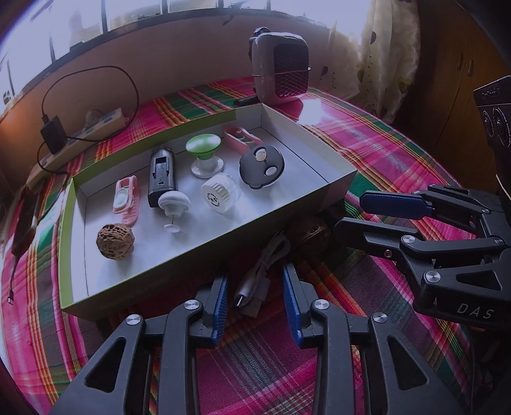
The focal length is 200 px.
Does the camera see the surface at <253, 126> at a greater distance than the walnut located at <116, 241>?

yes

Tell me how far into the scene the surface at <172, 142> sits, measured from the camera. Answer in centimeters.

18.9 centimeters

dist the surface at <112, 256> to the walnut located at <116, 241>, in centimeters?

1.4 centimeters

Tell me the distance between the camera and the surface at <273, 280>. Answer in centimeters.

12.5 centimeters

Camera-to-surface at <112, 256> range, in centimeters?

11.3 centimeters

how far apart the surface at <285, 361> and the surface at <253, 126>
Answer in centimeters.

24.5 centimeters

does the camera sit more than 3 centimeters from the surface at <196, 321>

yes

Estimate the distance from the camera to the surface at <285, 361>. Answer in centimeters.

9.3 centimeters

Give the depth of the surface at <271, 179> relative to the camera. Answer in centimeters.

15.8 centimeters

